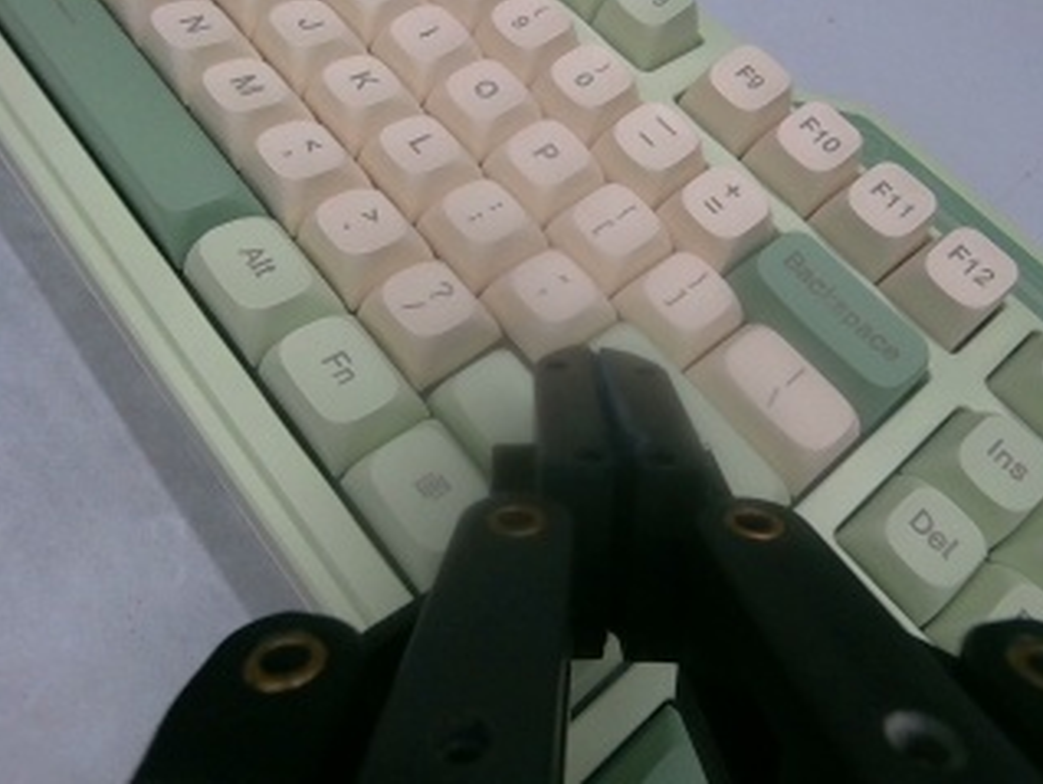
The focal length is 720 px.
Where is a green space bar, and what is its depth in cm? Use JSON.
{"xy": [168, 172], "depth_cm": 12.0}
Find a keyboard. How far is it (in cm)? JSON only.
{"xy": [382, 195], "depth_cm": 13.0}
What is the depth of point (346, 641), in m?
0.060
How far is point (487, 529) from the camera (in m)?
0.069
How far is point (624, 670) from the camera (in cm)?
9.2
